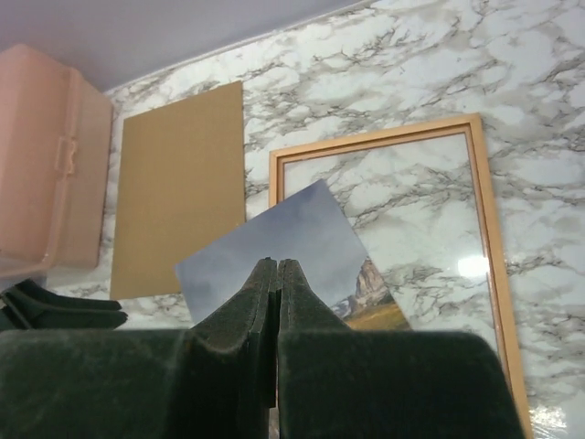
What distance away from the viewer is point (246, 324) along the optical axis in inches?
3.22

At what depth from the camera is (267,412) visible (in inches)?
2.94

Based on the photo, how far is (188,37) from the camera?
0.740m

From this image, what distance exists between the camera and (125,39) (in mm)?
736

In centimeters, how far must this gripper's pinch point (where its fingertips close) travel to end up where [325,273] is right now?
41.6

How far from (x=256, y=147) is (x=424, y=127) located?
294 millimetres

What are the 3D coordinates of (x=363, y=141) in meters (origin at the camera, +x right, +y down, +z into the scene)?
(0.111, -0.130, 0.580)

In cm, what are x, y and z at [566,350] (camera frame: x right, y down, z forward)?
(32.7, 15.5, 42.7)

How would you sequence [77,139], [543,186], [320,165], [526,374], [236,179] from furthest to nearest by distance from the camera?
[77,139] > [236,179] > [320,165] > [543,186] > [526,374]

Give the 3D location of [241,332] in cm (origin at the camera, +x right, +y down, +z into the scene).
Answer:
(-1.1, 2.3, 7.6)

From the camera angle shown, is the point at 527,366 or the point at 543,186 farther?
the point at 543,186

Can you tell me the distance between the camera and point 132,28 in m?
0.712

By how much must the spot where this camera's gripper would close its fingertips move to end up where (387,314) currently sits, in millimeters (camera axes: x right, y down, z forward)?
(137, 111, 359)

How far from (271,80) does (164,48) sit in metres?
0.263

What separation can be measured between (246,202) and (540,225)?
0.447 m

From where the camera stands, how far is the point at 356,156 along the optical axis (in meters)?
0.586

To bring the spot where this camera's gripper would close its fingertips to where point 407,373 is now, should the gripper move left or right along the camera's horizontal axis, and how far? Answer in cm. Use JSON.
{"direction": "right", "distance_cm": 1.6}

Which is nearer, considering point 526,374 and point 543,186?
point 526,374

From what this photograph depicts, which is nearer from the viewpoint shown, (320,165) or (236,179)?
(320,165)

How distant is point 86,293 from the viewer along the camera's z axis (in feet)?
2.387

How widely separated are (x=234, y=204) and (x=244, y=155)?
0.097 m

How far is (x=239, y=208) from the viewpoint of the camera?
2.097ft

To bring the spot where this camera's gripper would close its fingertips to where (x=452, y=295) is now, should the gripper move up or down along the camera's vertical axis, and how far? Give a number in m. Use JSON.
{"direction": "down", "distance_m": 0.081}

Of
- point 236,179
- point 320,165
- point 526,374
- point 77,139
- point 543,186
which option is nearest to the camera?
point 526,374

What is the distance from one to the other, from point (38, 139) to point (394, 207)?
2.094ft

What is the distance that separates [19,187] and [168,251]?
26.7 centimetres

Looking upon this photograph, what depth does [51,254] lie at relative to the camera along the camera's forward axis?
629 millimetres
